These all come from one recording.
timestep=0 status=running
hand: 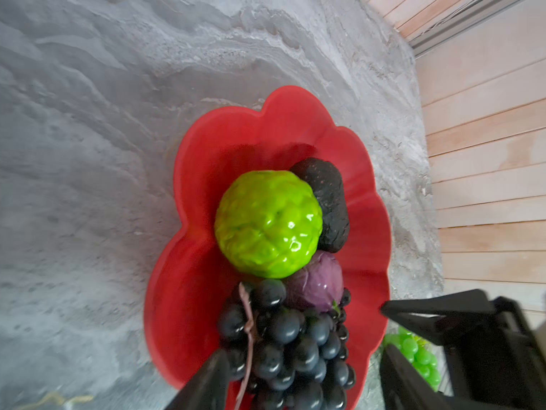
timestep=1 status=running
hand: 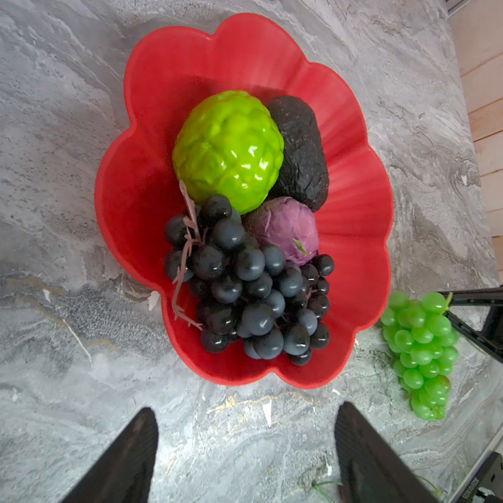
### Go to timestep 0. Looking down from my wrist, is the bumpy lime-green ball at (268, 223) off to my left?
yes

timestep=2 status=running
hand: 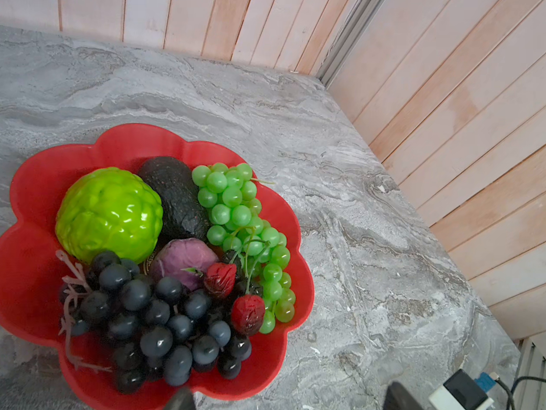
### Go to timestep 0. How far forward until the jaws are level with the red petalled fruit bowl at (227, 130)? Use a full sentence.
For the fingertips to be even with the red petalled fruit bowl at (227, 130), the arm must advance 0.096 m.

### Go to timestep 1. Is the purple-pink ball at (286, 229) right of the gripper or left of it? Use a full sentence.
Aligning the TCP with the purple-pink ball at (286, 229) requires a shift to the right.

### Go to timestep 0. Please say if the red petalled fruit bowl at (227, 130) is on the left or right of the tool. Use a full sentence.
Aligning the TCP with the red petalled fruit bowl at (227, 130) requires a shift to the left.

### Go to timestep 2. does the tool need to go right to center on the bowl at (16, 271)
no

